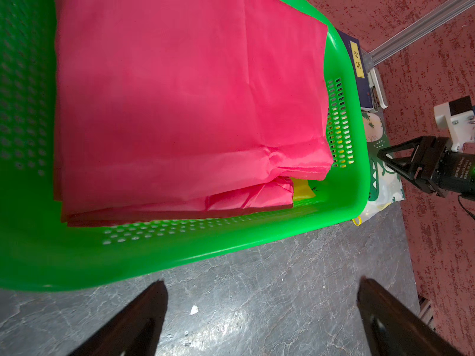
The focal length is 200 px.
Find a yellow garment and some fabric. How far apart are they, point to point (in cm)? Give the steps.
Yellow garment: pixel (303, 193), depth ≈ 29.5 cm
Fabric: pixel (185, 97), depth ≈ 15.9 cm
Offset in the image plane ≈ 14.8 cm
Depth offset = 29.5 − 15.9 = 13.6 cm
Total distance = √(offset in the image plane² + depth offset²) = √(14.8² + 13.6²) = 20.1 cm
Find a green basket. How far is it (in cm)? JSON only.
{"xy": [36, 255], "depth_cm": 9.3}
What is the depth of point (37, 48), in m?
0.158
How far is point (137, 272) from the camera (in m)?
0.113
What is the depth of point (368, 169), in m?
0.292
